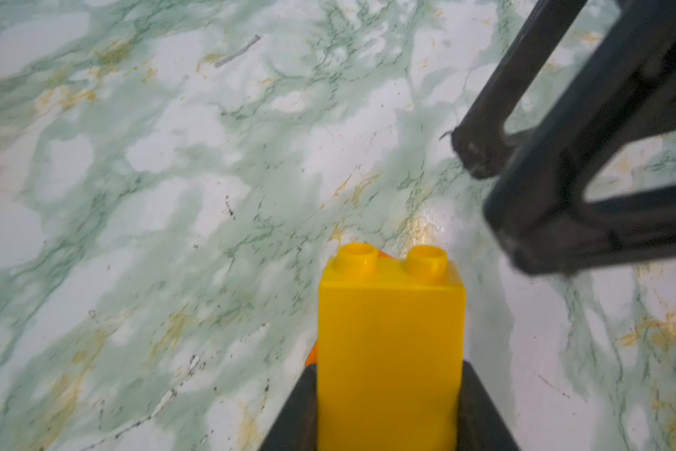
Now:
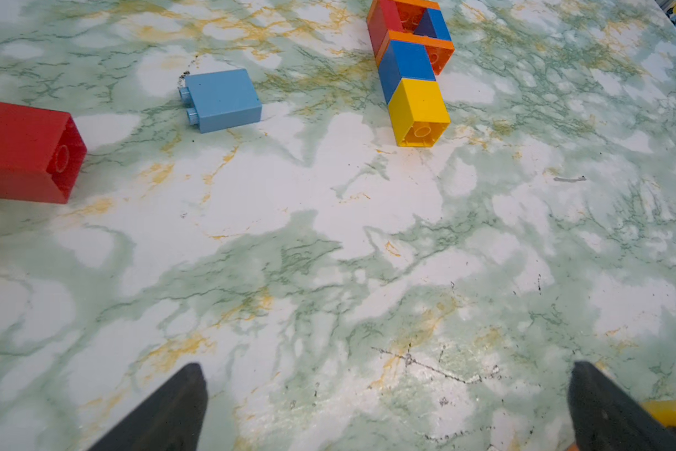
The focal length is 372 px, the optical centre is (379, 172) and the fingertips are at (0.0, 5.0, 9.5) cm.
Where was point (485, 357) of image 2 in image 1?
[173, 359]
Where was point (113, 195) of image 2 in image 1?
out of view
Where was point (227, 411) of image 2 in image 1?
out of view
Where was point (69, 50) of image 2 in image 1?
out of view
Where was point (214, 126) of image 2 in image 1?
out of view
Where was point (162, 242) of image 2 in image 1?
out of view
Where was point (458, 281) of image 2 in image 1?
[101, 300]
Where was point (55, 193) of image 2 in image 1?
out of view
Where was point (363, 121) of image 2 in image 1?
out of view
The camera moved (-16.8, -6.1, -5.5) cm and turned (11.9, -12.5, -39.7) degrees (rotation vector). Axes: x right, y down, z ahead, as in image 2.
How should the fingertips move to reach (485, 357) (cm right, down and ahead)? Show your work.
Same point in image 1: (173, 359)
Lens distortion: small
Without the rotation = (173, 359) rotated by (-11.9, 12.5, 39.7) degrees = (161, 279)
Disparity in x = 161 - 485 = -324 px
Pixels from centre = 161 - 379 = -218 px
Depth = (focal length × move right - pixels from centre × move ahead) / disparity = (372 × (-16.8) - (-218) × (-5.5)) / (-324) = (-6249.6 - 1199) / (-324) = -7448.6 / (-324) = 23.0 cm
Right of the camera ≈ 6.6 cm
Down from the camera ≈ 10.7 cm
Offset = (right, down, depth) - fingertips = (6.6, 10.7, 23.0) - (0.0, 5.0, 9.5) = (6.6, 5.7, 13.5) cm
If I closed now, would that point be between the fingertips? no
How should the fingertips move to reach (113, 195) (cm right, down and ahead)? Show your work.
Same point in image 1: out of view, so can't triangulate
Depth ≈ 20.1 cm
Right of the camera = (x - centre x) × depth / focal length = (113 - 379) × 20.1 / 372 = -14.4 cm
Down from the camera = (y - centre y) × depth / focal length = (195 - 172) × 20.1 / 372 = 1.2 cm
Offset = (right, down, depth) - fingertips = (-14.4, 1.2, 20.1) - (0.0, 5.0, 9.5) = (-14.4, -3.8, 10.6) cm
If I closed now, would that point be between the fingertips? no
